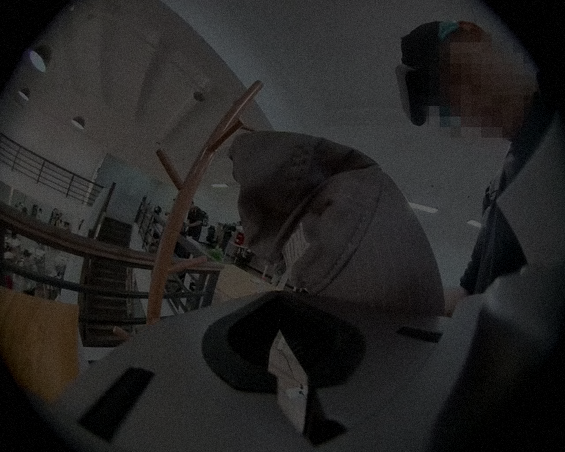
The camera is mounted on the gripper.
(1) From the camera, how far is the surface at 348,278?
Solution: Around 8.9 cm.
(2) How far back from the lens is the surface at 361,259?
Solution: Around 8.8 cm.
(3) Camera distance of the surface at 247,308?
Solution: Around 7.3 cm.
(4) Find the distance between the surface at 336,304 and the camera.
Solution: Around 8.3 cm.
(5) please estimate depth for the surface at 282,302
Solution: Around 9.2 cm.
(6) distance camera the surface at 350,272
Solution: Around 8.9 cm.
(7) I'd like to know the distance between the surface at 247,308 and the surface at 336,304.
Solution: Around 6.1 cm.
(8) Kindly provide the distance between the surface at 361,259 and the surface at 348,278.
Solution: Around 1.7 cm.
